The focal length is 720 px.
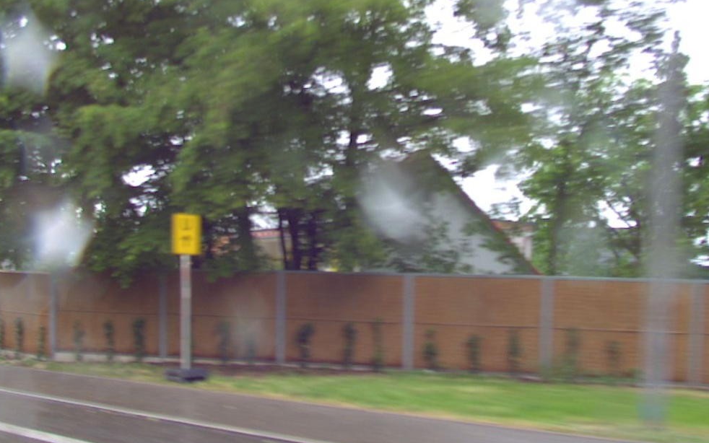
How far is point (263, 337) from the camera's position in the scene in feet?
45.9

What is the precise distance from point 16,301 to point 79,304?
216 centimetres

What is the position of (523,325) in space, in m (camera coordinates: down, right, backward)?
(1.85, 3.08, -13.19)

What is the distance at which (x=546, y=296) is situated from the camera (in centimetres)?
1309

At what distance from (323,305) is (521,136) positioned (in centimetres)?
481

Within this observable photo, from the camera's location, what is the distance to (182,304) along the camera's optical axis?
14.3m

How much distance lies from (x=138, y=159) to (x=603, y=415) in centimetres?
989

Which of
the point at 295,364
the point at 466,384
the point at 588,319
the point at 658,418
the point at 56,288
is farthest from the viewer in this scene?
the point at 56,288

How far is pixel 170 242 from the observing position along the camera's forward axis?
42.6ft

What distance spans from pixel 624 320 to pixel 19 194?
11496 millimetres

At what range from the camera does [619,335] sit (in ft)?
42.3

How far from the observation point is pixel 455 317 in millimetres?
13379

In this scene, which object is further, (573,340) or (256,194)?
(573,340)

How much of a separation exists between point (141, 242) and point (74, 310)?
311 cm

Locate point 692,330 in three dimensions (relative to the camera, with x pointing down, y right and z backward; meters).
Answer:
(1.85, 5.85, -12.70)

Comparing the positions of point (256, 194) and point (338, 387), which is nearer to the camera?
point (338, 387)

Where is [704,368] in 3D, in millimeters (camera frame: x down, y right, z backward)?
(2483, 6043, -12618)

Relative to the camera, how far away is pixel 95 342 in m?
14.6

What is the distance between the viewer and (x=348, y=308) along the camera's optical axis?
13733 millimetres

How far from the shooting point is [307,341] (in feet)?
45.4

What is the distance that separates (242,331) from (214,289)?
0.99 meters

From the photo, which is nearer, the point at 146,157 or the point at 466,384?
the point at 466,384

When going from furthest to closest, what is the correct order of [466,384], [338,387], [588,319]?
[588,319] > [466,384] > [338,387]
